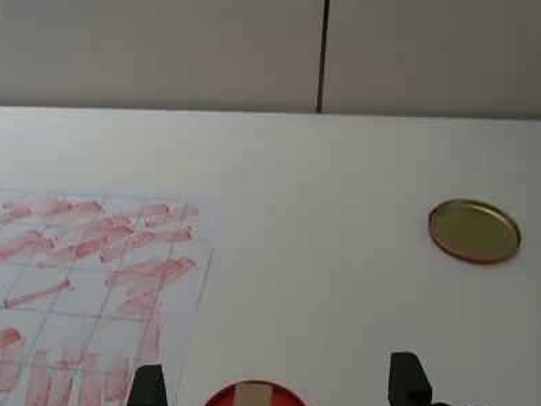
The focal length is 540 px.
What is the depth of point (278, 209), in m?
0.413
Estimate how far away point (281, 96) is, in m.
0.504
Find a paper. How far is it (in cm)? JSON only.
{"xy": [6, 311], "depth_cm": 34.3}
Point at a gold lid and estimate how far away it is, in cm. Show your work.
Position in the image: (474, 230)
Opposite edges: (428, 220), (519, 242)
Size in pixels = √((519 - 428)² + (242 - 220)²) = 94 px
True size ≈ 6.5 cm
Depth = focal length · true size / size in pixels = 540 · 6.5 / 94 = 37.3 cm
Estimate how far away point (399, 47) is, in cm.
46.5
